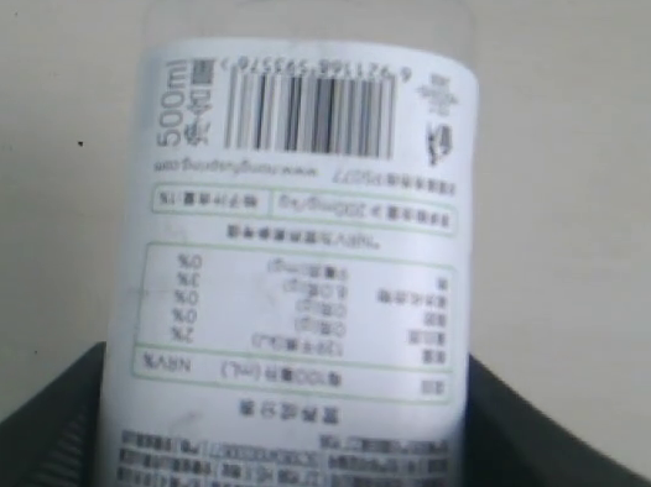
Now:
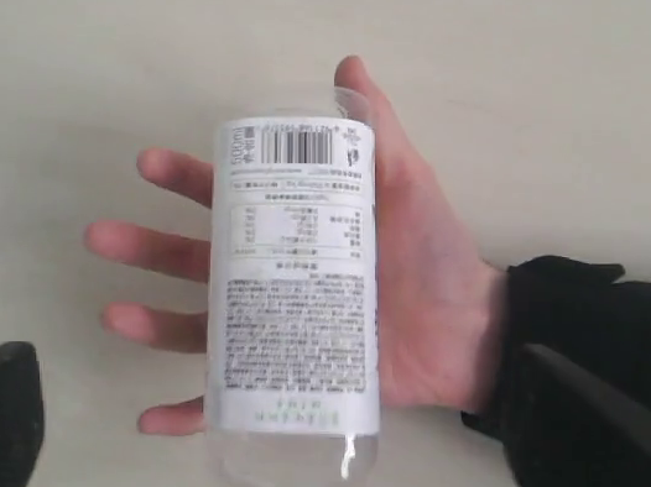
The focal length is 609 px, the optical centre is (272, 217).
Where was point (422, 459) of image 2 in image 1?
out of view
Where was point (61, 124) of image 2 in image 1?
out of view
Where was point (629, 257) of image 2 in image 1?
out of view
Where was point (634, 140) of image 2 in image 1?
out of view
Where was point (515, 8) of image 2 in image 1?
out of view
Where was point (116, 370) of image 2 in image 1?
out of view
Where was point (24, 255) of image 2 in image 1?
out of view
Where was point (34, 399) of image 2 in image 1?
on the gripper
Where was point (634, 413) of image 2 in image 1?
on the gripper
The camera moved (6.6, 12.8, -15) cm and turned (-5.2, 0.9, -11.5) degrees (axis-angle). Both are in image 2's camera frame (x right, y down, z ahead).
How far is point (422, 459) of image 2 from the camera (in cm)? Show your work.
Same point in image 1: out of view, so can't triangulate
Depth by eye: about 30.7 cm
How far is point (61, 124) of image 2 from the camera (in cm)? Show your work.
Same point in image 1: out of view, so can't triangulate
Depth by eye: about 34.6 cm
